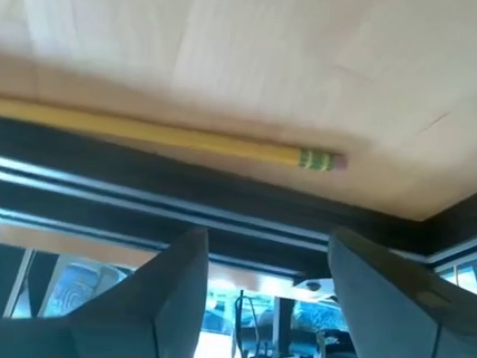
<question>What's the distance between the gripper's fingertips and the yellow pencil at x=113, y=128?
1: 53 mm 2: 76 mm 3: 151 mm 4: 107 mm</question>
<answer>2</answer>
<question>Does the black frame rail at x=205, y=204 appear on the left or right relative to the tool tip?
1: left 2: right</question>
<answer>1</answer>
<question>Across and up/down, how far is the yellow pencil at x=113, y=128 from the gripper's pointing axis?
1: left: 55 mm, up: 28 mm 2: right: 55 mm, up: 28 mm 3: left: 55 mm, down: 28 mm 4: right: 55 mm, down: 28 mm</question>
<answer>1</answer>
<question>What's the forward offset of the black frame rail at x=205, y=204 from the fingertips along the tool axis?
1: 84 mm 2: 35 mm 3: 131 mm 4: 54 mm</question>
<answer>4</answer>
